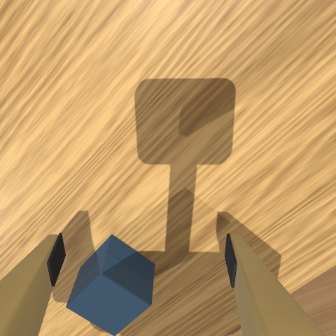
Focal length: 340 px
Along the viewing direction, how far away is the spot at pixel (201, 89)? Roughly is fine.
17 cm
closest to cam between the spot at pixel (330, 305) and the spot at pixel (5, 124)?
the spot at pixel (5, 124)
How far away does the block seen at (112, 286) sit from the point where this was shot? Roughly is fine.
19 cm
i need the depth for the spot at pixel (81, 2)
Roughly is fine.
16 cm
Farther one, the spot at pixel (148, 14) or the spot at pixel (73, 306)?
the spot at pixel (73, 306)
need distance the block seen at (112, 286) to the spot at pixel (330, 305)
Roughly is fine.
15 cm
